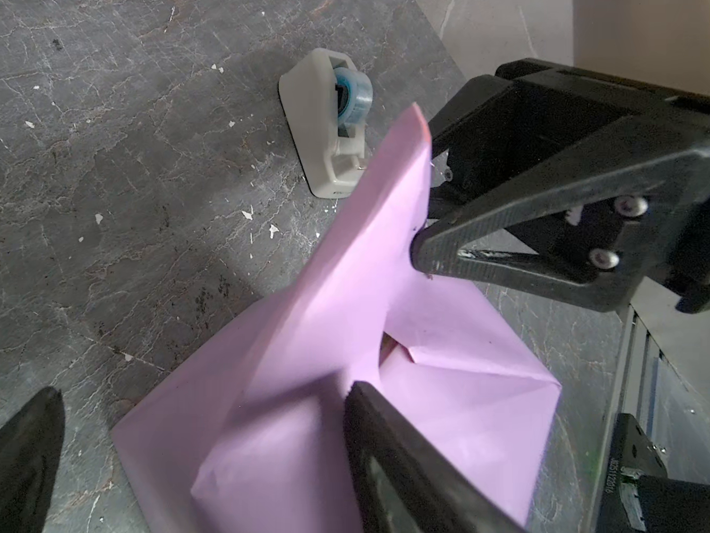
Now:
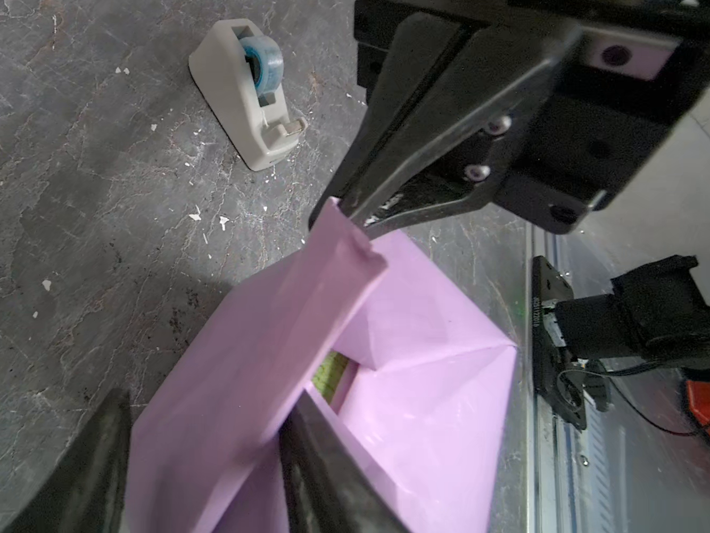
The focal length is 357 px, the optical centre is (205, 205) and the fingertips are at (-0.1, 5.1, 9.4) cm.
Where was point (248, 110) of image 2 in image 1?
[325, 135]
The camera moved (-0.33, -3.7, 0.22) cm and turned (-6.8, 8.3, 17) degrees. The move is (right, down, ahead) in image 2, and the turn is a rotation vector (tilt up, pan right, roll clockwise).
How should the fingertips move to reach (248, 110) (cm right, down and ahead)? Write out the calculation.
In image 1: (325, 135)
Lens distortion: small
Corrected for the turn = (325, 135) rotated by (6.8, -8.3, -17) degrees = (242, 68)
Shift in y = 68 - 110 = -42 px
Pixels from centre = 68 - 205 = -137 px
Depth = (focal length * move down - pixels from centre * move ahead) / shift = (357 * (-3.7) - (-137) * 0.22) / (-42) = (-1320.9 - (-30.14)) / (-42) = -1290.76 / (-42) = 30.7 cm
Right of the camera ≈ 3.6 cm
Down from the camera ≈ -7.6 cm
From the fingertips = (right, down, depth) - fingertips = (3.6, -7.6, 30.7) - (-0.1, 5.1, 9.4) = (3.7, -12.7, 21.3) cm
Would the fingertips close on that exact spot? no
